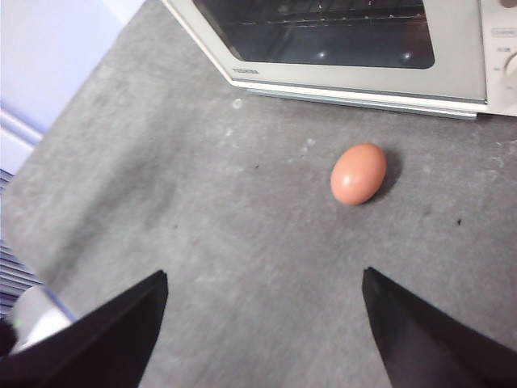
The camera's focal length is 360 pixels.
Input: lateral/vertical alignment correction for the oven at (x=431, y=56)
A. left by 12.4 cm and up by 6.8 cm
B. right by 12.4 cm and up by 6.8 cm
C. left by 12.4 cm and down by 6.8 cm
D. right by 12.4 cm and down by 6.8 cm
Output: B. right by 12.4 cm and up by 6.8 cm
Input: Say whether the egg at (x=359, y=170) is less than 41 cm from the pincer tips.
A. Yes
B. No
Output: A. Yes
Input: What is the projected distance from the fingertips to the oven at (x=431, y=56) along the approach direction?
A. 18.6 cm
B. 7.2 cm
C. 30.0 cm
D. 11.6 cm
Output: A. 18.6 cm
